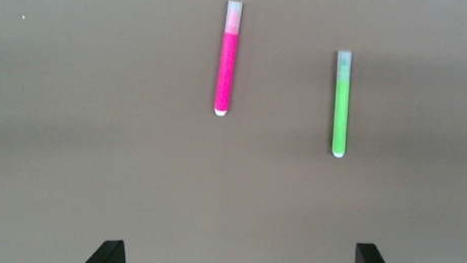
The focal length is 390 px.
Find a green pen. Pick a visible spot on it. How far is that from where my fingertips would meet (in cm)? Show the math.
Where the fingertips would meet: pixel (244, 253), depth ≈ 16.4 cm
Green pen: pixel (343, 83), depth ≈ 46.5 cm
Forward = object depth − fingertip depth = 46.5 − 16.4 = 30.1 cm
Right of the fingertips ≈ 9.7 cm
Down from the fingertips ≈ -9.2 cm
Total distance = √(forward² + right² + down²) = √(30.1² + 9.7² + (-9.2)²) = 32.9 cm
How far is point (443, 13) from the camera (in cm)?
45.2
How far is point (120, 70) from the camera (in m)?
0.455
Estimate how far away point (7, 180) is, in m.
0.489
